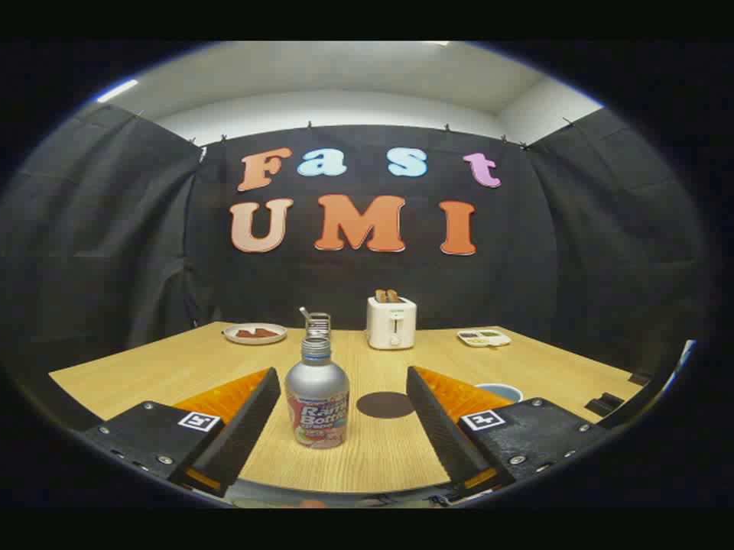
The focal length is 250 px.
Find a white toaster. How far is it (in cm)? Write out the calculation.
Position in the image: (391, 321)
Edges: (367, 323), (415, 323)
Size in the image = 415 - 367 = 48 px
True size ≈ 12.6 cm
Distance from the camera = focal length × true size / size in the image = 250 × 12.6 / 48 = 65.6 cm
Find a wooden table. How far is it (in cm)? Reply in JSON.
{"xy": [177, 367], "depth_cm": 46.1}
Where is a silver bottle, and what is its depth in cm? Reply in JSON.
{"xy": [316, 397], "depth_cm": 21.8}
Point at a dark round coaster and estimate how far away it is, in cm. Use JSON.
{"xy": [384, 405], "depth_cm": 35.2}
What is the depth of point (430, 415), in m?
0.10
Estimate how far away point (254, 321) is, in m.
0.94
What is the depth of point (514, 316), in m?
0.80
